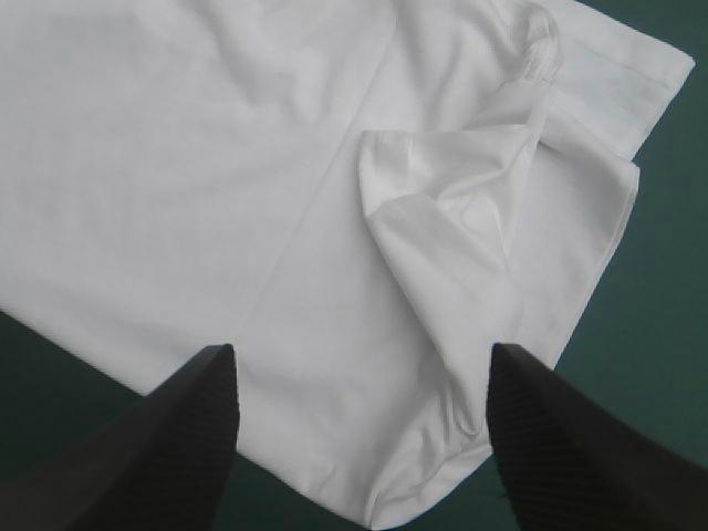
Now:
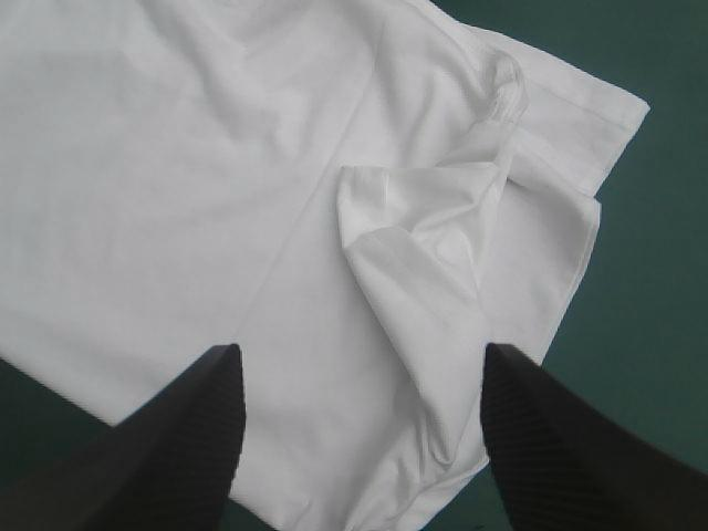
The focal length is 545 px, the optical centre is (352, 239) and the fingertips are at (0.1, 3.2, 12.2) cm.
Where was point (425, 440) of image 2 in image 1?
[450, 411]
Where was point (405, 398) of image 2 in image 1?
[430, 370]
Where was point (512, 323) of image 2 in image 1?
[542, 294]
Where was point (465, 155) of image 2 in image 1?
[494, 117]
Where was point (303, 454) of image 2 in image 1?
[326, 421]
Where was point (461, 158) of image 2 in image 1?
[490, 121]
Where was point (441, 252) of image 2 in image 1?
[468, 221]
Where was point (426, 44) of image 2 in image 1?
out of view
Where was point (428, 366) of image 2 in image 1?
[454, 338]
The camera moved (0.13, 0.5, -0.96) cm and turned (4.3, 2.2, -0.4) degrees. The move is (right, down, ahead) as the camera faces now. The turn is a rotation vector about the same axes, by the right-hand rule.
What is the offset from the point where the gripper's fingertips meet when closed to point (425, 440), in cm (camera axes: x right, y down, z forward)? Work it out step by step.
In image 1: (450, 411)
Lens distortion: small
Corrected for the turn = (450, 411) rotated by (-4.3, -2.2, 0.4) degrees = (430, 457)
Parallax in y = 457 - 440 = 17 px
Pixels from centre = 457 - 239 = 218 px
Depth = (focal length · move down - pixels from centre · move ahead) / parallax = (545 · 0.5 - 218 · (-0.96)) / 17 = (272.5 - (-209.28)) / 17 = 481.78 / 17 = 28.3 cm
Right of the camera = (x - centre x) · depth / focal length = (425 - 352) · 28.3 / 545 = 3.8 cm
Down from the camera = (y - centre y) · depth / focal length = (440 - 239) · 28.3 / 545 = 10.4 cm
From the fingertips = (right, down, depth) - fingertips = (3.8, 10.4, 28.3) - (0.1, 3.2, 12.2) = (3.7, 7.2, 16.1) cm
Between the fingers? no
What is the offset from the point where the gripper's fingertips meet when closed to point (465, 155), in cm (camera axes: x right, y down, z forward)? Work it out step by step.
In image 1: (494, 117)
Lens distortion: small
Corrected for the turn = (494, 117) rotated by (-4.3, -2.2, 0.4) degrees = (471, 161)
Parallax in x = 471 - 465 = 6 px, too small to triangulate
Depth ≈ 31.0 cm
Right of the camera = (x - centre x) · depth / focal length = (465 - 352) · 31.0 / 545 = 6.4 cm
Down from the camera = (y - centre y) · depth / focal length = (155 - 239) · 31.0 / 545 = -4.8 cm
From the fingertips = (right, down, depth) - fingertips = (6.4, -4.8, 31.0) - (0.1, 3.2, 12.2) = (6.3, -8.0, 18.8) cm
Between the fingers? no
